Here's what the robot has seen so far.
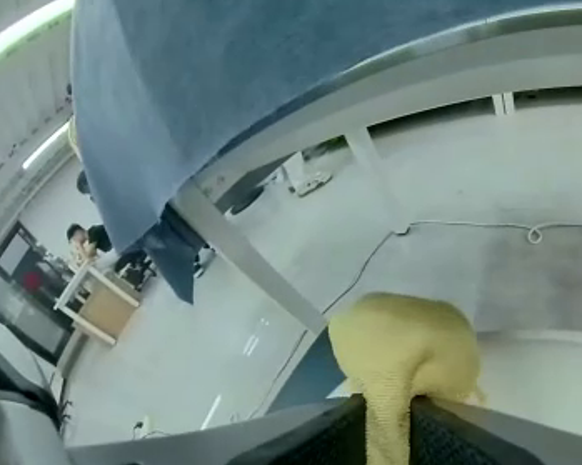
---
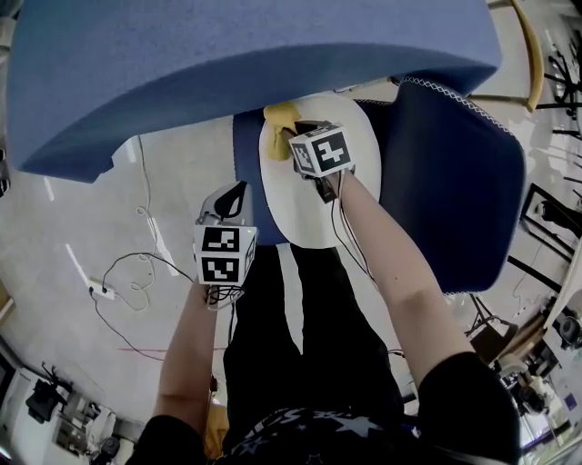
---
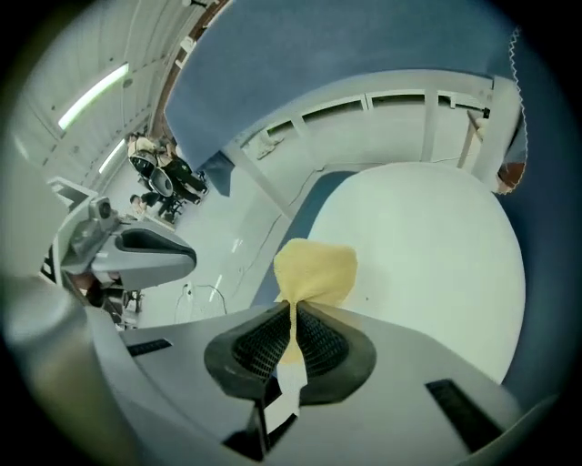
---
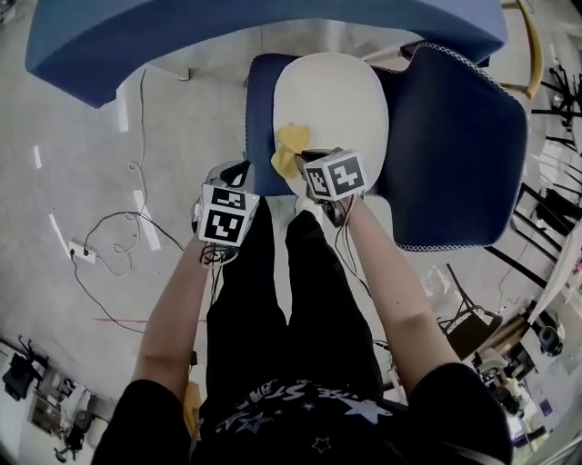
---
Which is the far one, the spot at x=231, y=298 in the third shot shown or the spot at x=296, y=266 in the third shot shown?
Farther: the spot at x=231, y=298 in the third shot shown
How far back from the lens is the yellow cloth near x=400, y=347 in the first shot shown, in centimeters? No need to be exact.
I'd say 9 cm.
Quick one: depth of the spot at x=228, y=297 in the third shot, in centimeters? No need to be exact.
84 cm or so.
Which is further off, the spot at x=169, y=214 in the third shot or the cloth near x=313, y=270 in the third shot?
The spot at x=169, y=214 in the third shot, I'd say.
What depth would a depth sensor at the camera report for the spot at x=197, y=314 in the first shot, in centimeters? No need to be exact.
About 161 cm from the camera.
